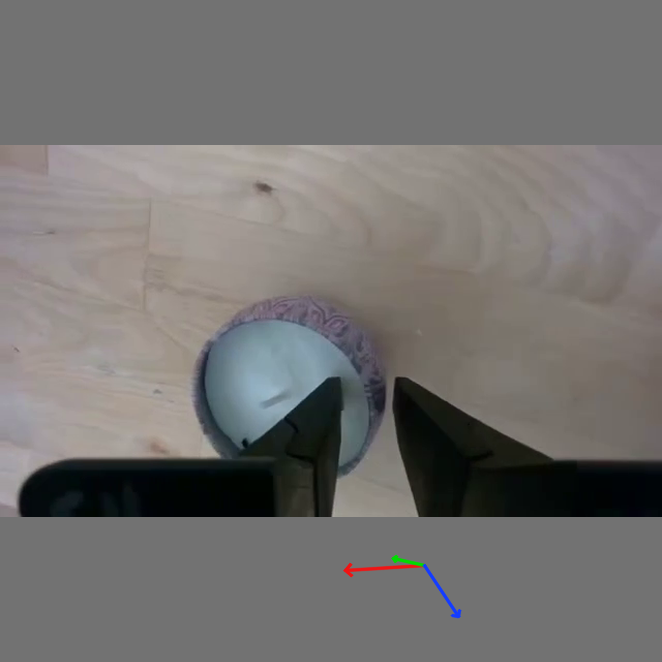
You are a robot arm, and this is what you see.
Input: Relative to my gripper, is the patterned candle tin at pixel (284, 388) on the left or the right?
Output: left
